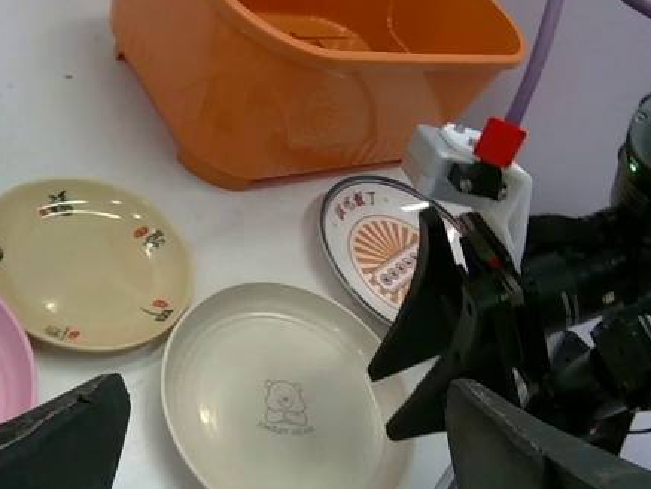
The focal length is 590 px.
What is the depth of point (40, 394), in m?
0.37
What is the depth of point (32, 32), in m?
0.53
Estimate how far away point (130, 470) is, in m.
0.37
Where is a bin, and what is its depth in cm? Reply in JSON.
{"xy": [280, 69], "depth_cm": 41.6}
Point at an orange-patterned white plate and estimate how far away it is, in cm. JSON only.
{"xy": [370, 213], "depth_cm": 60.7}
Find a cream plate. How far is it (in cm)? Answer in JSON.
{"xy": [277, 415], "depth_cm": 43.5}
